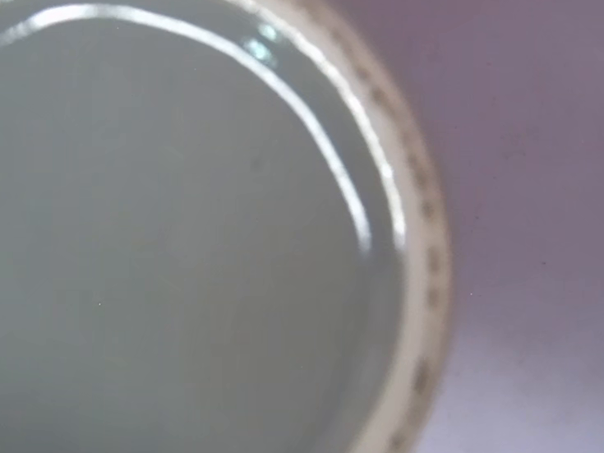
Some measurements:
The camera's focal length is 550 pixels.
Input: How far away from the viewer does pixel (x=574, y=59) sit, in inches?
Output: 5.7
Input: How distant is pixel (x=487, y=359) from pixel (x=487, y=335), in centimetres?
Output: 0.6
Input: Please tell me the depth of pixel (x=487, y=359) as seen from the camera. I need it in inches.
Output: 6.2
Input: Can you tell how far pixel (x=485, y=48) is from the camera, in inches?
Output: 5.6
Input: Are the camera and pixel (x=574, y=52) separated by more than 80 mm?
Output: yes
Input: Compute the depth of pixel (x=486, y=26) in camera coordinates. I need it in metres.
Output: 0.142
